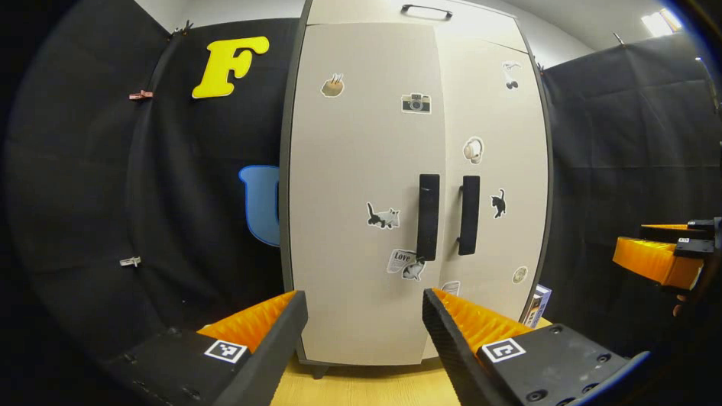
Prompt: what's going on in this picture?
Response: a gripper with orange fingers is pointed at a tall pale cabinet with black handles and animal stickers, with black fabric hanging on both sides.

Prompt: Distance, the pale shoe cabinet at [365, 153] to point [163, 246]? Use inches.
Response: ~35.2 inches

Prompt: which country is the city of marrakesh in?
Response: morocco

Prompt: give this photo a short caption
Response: gripper facing a stickered cabinet

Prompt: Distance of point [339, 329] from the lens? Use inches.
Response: ~16.9 inches

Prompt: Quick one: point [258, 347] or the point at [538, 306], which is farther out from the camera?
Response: the point at [538, 306]

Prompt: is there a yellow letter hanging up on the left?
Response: yes, there's a yellow letter f against the black fabric.

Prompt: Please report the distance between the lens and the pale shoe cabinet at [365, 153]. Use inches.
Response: ~15.6 inches

